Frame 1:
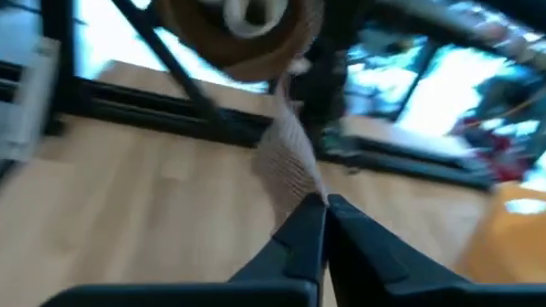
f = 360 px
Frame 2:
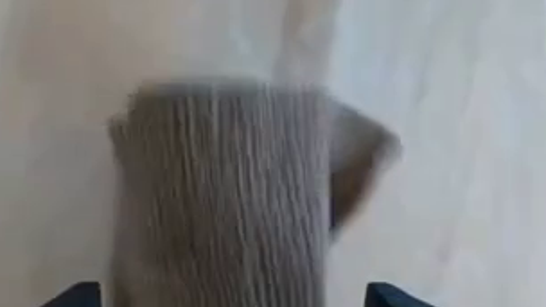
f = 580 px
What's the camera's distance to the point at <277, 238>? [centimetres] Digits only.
10.9

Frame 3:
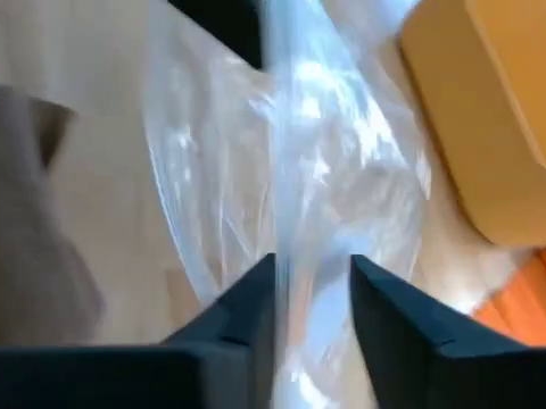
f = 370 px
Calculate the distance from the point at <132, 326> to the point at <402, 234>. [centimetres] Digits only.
18.2

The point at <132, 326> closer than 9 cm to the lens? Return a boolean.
False

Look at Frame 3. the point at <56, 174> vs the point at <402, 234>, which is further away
point at <402, 234>

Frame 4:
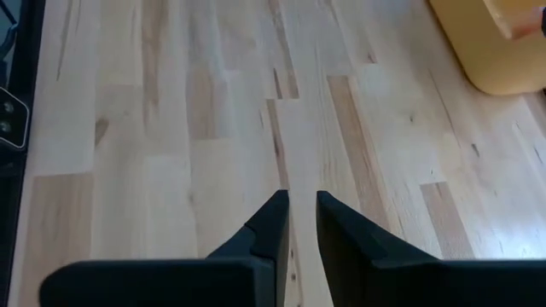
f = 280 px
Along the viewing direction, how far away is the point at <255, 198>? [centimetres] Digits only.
28.2

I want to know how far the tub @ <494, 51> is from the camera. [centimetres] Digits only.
39.0

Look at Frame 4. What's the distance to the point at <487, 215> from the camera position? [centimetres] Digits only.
34.6

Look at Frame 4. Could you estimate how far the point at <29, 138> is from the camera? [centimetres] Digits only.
25.0

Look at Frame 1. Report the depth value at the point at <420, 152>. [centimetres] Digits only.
67.9

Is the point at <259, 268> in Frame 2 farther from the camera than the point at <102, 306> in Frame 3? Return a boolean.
False

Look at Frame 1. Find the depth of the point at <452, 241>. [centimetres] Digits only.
52.0

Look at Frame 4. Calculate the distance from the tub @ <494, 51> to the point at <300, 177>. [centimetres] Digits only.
34.2

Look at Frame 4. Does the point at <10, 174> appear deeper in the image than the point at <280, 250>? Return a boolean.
True

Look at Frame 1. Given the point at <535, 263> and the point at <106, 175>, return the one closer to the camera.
point at <106, 175>

